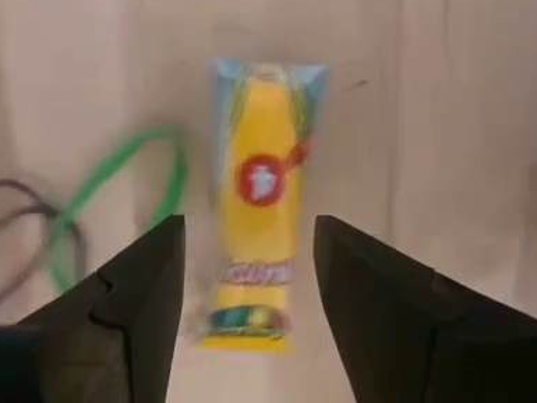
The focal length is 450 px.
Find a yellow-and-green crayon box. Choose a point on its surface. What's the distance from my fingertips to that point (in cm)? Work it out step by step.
Where the fingertips would meet: pixel (257, 232), depth ≈ 10.9 cm
Yellow-and-green crayon box: pixel (268, 91), depth ≈ 12.8 cm
Ahead = object depth - fingertip depth = 12.8 - 10.9 = 1.9 cm
Right of the fingertips ≈ 0.5 cm
Down from the fingertips ≈ -3.7 cm
Straight-line distance = √(ahead² + right² + down²) = √(1.9² + 0.5² + (-3.7)²) = 4.2 cm
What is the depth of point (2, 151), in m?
0.158
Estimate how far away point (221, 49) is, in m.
0.148
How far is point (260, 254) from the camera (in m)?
0.132
